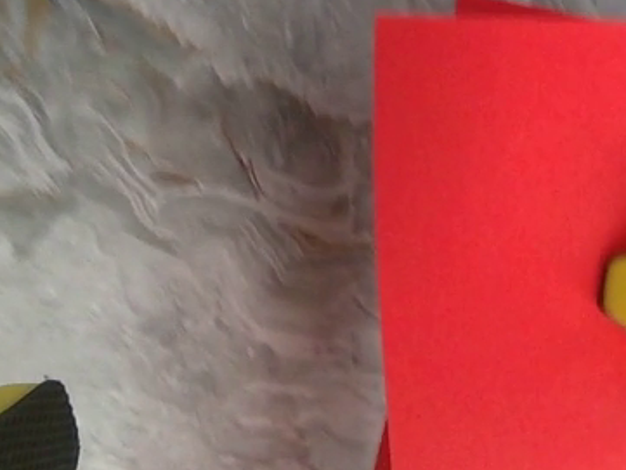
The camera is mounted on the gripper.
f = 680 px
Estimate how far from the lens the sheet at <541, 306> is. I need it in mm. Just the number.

172

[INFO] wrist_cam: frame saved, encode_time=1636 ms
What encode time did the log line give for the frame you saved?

1636 ms

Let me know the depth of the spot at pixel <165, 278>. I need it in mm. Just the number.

185

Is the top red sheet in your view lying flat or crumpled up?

Lying flat

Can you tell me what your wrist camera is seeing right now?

I see flat red sheets on a grey, marble-patterned surface, with part of a yellow object at the right edge and a dark ribbed piece with some yellow at the lower left.

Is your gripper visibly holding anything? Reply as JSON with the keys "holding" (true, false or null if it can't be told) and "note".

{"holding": null, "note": "The space between the gripper's fingers isn't clearly in view, so a grasp can't be confirmed."}

